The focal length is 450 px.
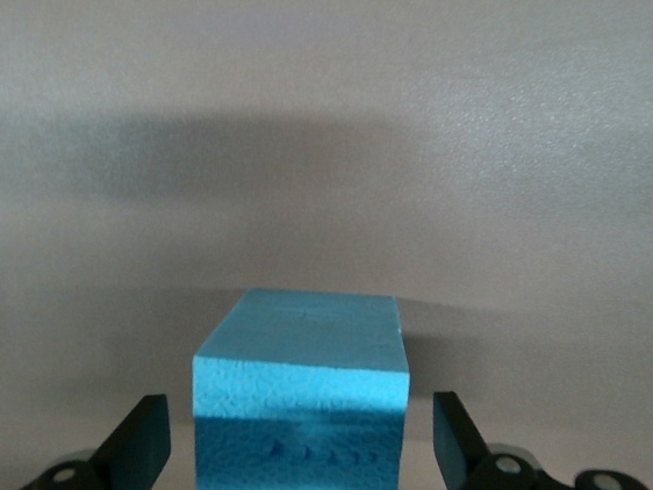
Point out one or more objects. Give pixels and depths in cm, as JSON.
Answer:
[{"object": "light blue block", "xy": [302, 413], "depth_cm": 12.5}]

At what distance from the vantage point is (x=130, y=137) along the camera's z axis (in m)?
0.171

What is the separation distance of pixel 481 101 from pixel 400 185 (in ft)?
0.136

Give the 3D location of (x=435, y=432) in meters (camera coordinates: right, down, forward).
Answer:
(0.035, 0.061, 0.146)

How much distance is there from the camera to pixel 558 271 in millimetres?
170

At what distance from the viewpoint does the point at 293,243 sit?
17.6cm

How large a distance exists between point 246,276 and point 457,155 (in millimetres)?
93

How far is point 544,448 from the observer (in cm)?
18.7

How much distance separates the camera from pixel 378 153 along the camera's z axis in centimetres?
16.6

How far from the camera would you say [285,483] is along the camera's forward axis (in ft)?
0.425

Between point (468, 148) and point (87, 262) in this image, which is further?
point (87, 262)

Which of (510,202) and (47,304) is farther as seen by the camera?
(47,304)

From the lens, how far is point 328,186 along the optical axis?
17.0 centimetres

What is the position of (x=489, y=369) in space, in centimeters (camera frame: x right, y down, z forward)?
(6.6, 5.0, 18.1)

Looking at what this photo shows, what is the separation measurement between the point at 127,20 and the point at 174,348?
5.08 inches

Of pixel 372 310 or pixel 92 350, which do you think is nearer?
pixel 372 310

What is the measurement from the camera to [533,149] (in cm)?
16.1

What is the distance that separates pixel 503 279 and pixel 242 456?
0.113 m
